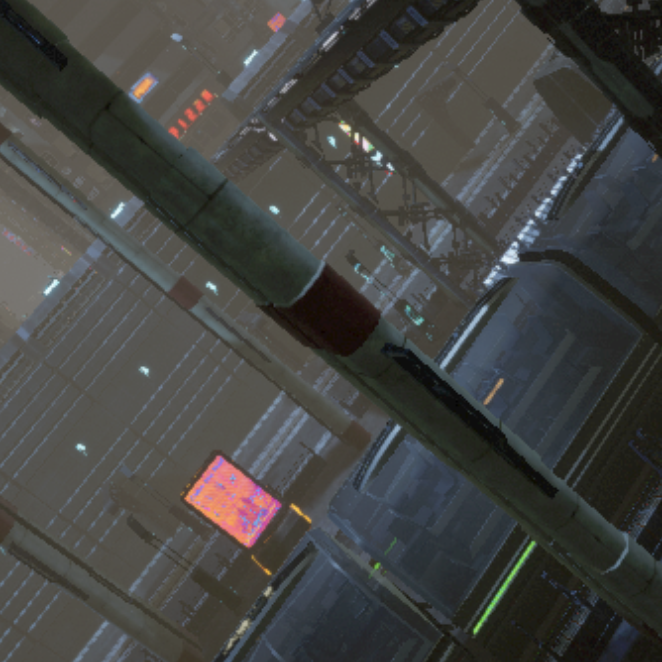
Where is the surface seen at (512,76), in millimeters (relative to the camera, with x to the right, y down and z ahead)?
(11747, -17041, 43029)

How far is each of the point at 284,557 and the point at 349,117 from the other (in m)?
17.5

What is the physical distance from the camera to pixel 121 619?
23.2m

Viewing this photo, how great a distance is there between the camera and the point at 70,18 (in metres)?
41.2

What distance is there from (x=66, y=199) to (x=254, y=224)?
16.1 meters

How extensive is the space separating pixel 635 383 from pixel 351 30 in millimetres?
10802

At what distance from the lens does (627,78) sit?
12290 millimetres

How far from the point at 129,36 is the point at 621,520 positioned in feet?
138

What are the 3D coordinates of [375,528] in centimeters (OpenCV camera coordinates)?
(142, 702, 2399)

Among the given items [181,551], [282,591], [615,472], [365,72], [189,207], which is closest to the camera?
[189,207]

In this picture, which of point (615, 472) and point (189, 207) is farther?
point (615, 472)

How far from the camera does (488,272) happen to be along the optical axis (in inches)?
1131

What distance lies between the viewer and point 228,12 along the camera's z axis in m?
48.9

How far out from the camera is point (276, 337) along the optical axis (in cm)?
3801

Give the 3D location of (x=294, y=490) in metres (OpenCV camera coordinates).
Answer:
(-1.75, 6.71, 27.70)

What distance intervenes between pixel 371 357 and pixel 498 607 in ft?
28.7

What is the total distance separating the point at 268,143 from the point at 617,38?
15.8m

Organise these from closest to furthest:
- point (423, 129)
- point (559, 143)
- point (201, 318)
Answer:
point (201, 318), point (559, 143), point (423, 129)

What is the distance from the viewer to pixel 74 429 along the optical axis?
3420cm

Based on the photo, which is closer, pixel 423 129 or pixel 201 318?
pixel 201 318

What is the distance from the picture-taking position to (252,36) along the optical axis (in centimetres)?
4693

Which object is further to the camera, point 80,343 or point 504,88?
point 504,88

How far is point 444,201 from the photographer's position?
2646 centimetres
